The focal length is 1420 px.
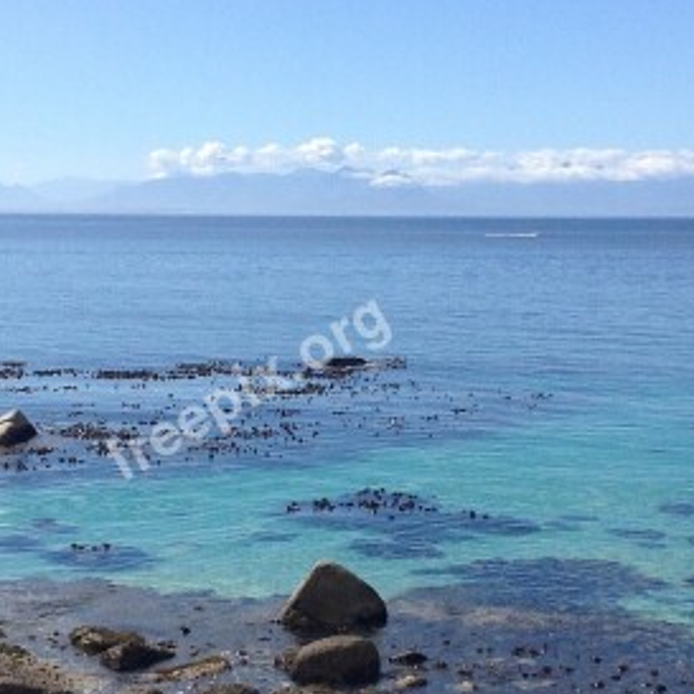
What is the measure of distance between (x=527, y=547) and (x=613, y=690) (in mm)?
10593

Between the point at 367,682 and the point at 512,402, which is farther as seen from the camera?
the point at 512,402

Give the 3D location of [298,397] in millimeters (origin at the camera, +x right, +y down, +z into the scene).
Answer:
(-2073, 2206, 60939)

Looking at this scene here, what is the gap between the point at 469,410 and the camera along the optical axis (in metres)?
58.4

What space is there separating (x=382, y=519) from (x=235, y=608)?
29.9ft

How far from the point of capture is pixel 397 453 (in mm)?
48763

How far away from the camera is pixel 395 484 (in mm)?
43596

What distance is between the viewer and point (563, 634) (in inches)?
1128

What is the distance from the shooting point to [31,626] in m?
29.0

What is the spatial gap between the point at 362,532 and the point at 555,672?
11.6 meters

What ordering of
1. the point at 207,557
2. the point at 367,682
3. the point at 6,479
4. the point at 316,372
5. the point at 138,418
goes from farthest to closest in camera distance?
the point at 316,372 > the point at 138,418 > the point at 6,479 > the point at 207,557 > the point at 367,682

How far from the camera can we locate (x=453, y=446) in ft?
165

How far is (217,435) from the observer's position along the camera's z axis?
51.2m

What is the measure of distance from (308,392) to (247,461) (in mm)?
16016

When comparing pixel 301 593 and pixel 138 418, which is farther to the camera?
pixel 138 418

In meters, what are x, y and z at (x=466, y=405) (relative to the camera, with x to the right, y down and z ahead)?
(5.01, 2.49, 59.89)

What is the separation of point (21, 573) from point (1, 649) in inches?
256

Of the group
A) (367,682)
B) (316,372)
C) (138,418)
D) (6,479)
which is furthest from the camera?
(316,372)

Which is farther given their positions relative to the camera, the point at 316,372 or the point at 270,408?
the point at 316,372

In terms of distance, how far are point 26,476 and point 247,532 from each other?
33.1 ft

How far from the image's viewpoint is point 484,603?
30.8 meters

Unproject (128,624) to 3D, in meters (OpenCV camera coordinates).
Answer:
(-4.55, 5.76, 29.15)

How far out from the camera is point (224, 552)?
115ft
